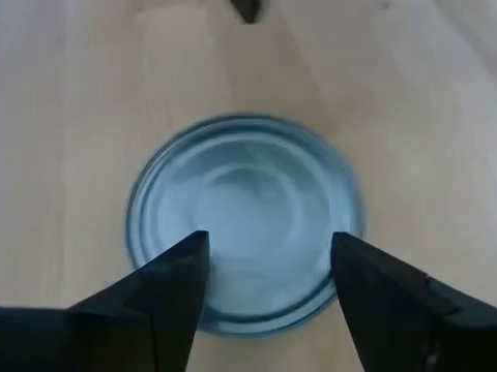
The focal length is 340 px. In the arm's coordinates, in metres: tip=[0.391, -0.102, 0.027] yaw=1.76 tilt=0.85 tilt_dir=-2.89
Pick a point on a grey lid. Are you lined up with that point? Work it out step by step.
Grey lid: at (245, 237)
Spot straight below the gripper: (270, 252)
Gap right in the picture ~ -0.009 m
Gap up in the picture ~ 0.006 m
Picture right, in the arm's axes = (cos(yaw), sin(yaw)) = (cos(1.76), sin(1.76)) = (-0.188, 0.982)
Picture up, in the arm's axes = (-sin(yaw), cos(yaw)) = (-0.982, -0.188)
Move = gap right * picture right + gap up * picture up = -0.009 * (-0.188, 0.982) + 0.006 * (-0.982, -0.188) = (-0.004, -0.010) m
Target = tip + move = (0.391, -0.102) + (-0.004, -0.010) = (0.387, -0.112) m
Distance to move = sqrt((-0.004)**2 + (-0.010)**2) = 0.011 m
Lined up (within 0.02 m)? 0.011 < 0.02, so yes
